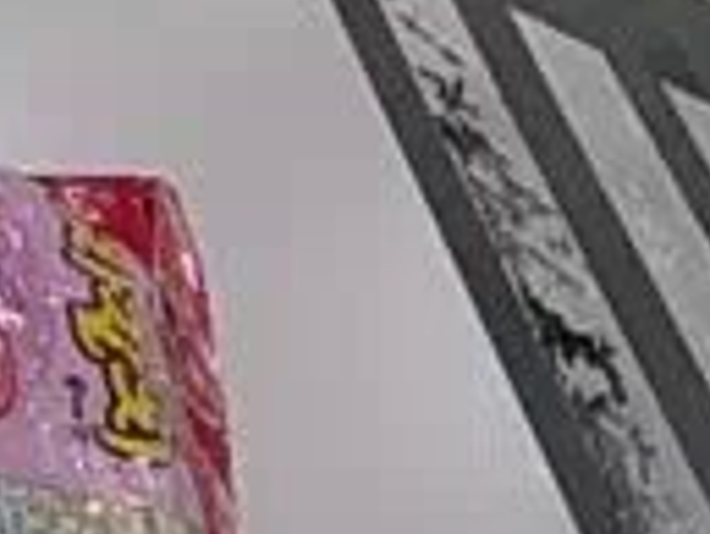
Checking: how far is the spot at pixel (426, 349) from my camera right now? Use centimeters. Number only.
51.1
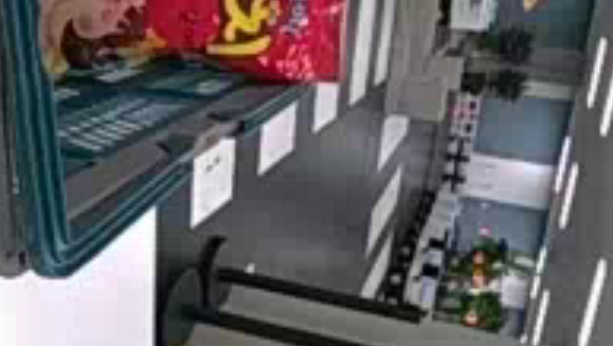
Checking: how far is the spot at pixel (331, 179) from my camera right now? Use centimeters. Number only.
500.0
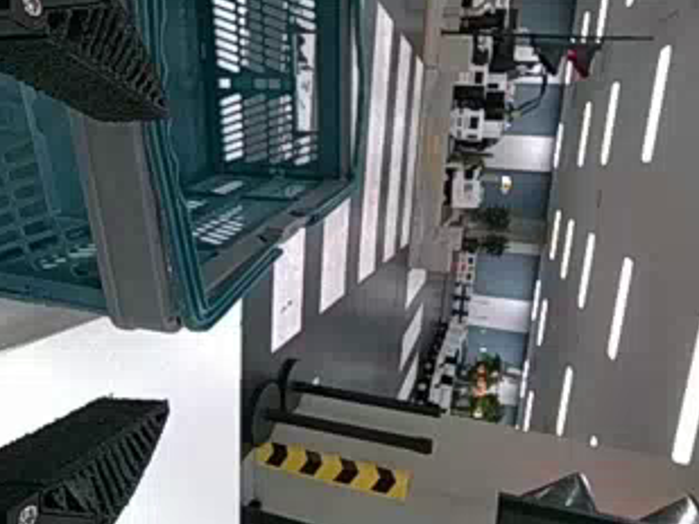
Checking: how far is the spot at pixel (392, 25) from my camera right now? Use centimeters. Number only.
426.8
